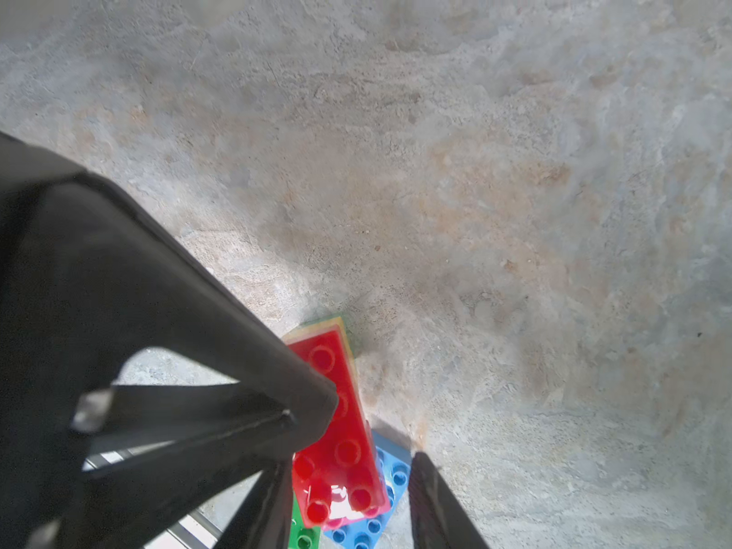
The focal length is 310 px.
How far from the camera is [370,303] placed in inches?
8.20

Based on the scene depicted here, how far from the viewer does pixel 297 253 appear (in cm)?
20.9

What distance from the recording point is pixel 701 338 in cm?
21.0

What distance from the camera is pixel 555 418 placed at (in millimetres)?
208

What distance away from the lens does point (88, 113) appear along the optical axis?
0.692 feet

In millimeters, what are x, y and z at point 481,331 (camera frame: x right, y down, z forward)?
(77, 36, 209)

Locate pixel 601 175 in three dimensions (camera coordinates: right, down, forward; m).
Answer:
(0.153, -0.060, 0.212)

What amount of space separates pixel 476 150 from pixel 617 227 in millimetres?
102

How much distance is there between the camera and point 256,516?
6.6cm

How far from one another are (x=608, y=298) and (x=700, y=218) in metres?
0.074

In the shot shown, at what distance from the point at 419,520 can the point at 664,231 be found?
0.782 feet

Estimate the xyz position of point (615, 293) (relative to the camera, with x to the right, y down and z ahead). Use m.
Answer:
(0.163, 0.012, 0.210)

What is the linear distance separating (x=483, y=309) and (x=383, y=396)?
0.086 meters

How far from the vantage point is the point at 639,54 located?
0.215 meters

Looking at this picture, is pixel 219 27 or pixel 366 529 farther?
pixel 219 27

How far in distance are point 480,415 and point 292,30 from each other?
27.4 centimetres

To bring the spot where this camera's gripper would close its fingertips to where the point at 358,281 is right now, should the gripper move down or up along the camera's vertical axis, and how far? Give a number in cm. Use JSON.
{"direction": "up", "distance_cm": 5.0}

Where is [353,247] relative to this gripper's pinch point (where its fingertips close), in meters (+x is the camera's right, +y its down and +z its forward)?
(-0.005, -0.071, 0.117)

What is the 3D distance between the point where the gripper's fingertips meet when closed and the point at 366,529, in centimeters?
14.1

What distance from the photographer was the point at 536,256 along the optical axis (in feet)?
0.690

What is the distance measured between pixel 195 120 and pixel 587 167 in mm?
264

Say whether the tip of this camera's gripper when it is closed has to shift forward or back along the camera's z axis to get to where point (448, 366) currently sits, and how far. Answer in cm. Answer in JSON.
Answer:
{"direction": "forward", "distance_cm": 11.5}

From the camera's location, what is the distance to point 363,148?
21.1cm
